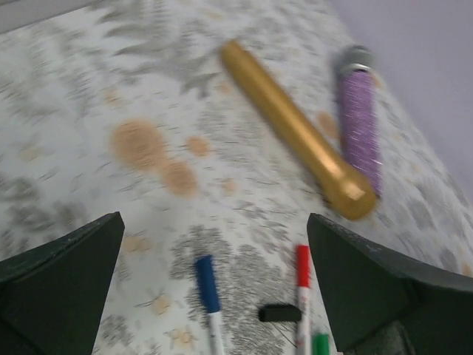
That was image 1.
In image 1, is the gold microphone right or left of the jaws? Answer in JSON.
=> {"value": "right"}
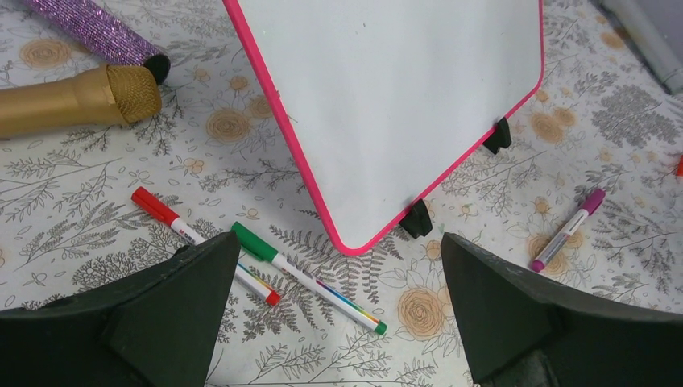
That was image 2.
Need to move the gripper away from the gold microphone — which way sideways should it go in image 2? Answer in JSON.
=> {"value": "right"}
